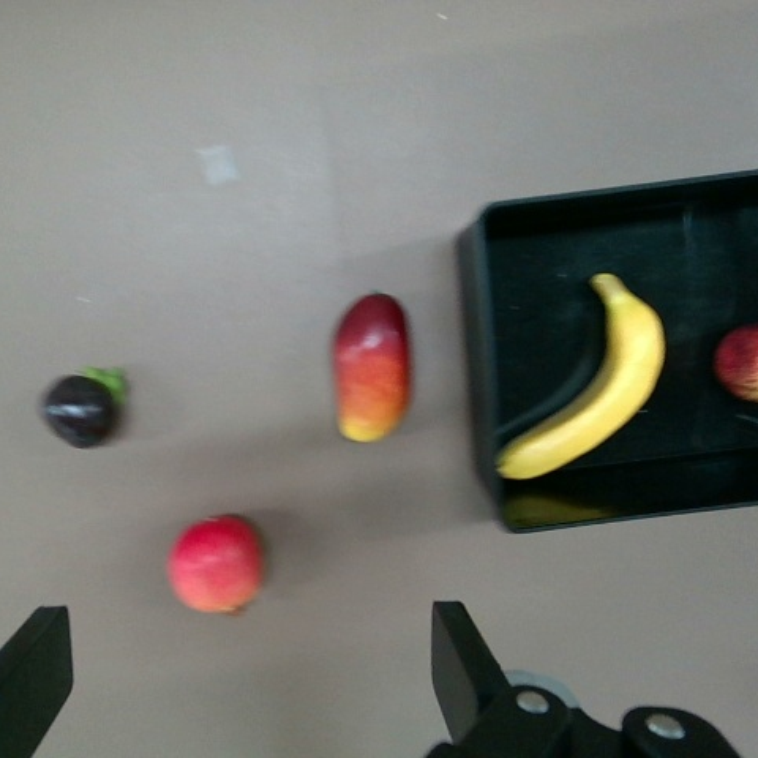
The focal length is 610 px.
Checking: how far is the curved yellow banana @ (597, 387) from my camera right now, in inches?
20.4 inches
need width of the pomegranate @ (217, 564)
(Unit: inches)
3.2 inches
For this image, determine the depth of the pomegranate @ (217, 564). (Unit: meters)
0.493 meters
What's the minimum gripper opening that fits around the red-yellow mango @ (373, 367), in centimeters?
6.3 centimeters
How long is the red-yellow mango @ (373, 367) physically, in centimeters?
12.0 centimeters
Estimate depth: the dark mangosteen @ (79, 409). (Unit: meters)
0.485 meters
